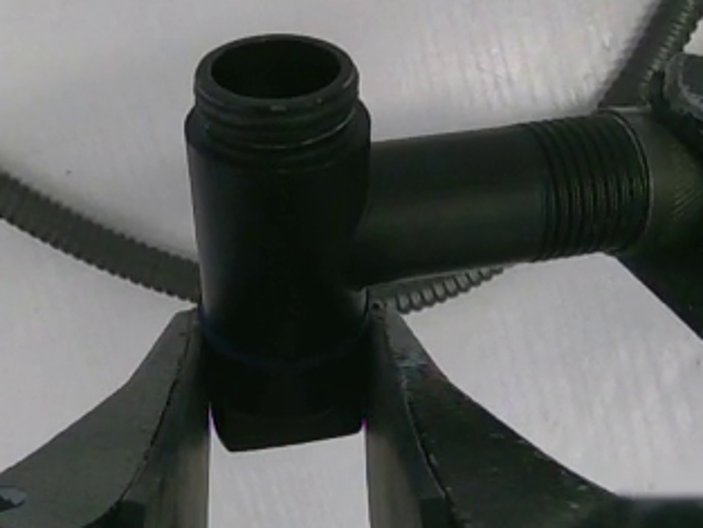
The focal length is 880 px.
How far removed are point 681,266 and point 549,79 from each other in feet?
0.542

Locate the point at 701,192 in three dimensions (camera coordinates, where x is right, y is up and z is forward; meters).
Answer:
(0.047, 0.010, 0.120)

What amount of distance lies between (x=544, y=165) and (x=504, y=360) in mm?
185

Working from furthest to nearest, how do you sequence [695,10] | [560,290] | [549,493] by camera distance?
[560,290], [695,10], [549,493]

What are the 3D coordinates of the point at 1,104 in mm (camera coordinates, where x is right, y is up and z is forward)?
(-114, 52, 278)

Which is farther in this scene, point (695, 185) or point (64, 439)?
point (695, 185)

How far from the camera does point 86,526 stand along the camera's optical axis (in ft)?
0.202

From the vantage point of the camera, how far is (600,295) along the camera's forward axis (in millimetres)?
290

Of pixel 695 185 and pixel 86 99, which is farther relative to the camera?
pixel 86 99

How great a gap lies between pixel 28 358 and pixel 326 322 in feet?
0.661

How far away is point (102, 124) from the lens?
28.0 centimetres

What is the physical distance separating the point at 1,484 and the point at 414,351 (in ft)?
0.202

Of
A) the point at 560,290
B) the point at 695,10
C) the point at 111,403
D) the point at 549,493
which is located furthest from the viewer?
the point at 560,290

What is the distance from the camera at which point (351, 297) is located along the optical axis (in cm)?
11.8

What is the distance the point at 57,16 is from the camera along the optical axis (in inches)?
10.83

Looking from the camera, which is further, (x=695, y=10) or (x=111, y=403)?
(x=695, y=10)

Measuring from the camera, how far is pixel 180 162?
282 millimetres

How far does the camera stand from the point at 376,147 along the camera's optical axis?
0.113m

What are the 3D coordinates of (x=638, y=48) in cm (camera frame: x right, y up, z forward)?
(8.8, 6.6, 27.1)

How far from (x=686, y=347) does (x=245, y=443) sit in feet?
0.659

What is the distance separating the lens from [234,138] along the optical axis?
99mm

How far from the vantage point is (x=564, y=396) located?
0.964 feet

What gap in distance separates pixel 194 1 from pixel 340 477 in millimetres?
162
